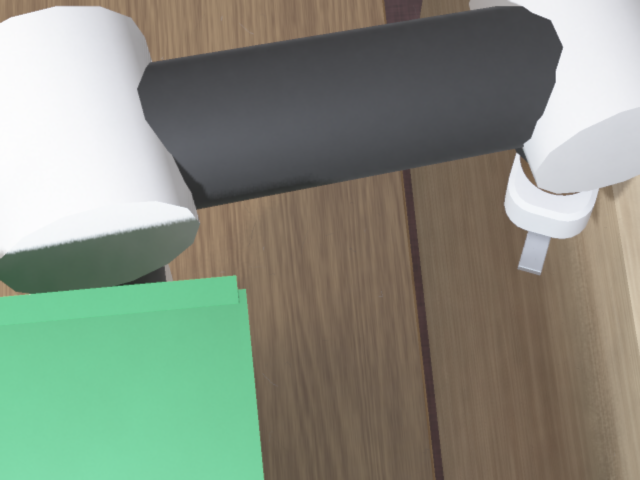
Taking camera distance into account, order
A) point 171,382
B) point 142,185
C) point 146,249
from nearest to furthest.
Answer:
point 171,382, point 142,185, point 146,249

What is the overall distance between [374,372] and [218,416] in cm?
51.2

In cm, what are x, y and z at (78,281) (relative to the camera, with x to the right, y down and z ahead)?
(-11.5, 2.0, 74.2)

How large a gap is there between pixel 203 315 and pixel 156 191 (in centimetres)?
7.4

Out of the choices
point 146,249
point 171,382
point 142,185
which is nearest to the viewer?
point 171,382

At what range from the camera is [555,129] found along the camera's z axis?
768 mm

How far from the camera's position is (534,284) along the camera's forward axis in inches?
52.12

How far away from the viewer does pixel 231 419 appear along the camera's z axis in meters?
0.628

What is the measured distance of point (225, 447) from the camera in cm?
62.3

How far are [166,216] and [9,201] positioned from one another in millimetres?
70

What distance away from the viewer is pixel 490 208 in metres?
1.531

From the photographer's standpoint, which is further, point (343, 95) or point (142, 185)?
point (343, 95)

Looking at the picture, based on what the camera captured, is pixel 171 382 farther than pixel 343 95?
No

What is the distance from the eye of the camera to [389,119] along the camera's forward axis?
74.5cm

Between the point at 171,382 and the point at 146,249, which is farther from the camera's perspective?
the point at 146,249

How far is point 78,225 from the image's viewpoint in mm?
685

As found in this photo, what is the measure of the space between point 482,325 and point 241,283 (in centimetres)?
52.9

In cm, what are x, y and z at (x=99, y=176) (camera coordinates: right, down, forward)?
(-9.6, -2.8, 68.0)

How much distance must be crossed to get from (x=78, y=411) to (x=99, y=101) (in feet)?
0.489

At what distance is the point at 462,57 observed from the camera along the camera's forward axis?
75.6 centimetres

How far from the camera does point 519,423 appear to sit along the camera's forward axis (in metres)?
1.442

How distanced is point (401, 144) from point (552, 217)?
19.2 centimetres

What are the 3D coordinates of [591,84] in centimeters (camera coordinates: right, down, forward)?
(13.3, -7.6, 75.9)
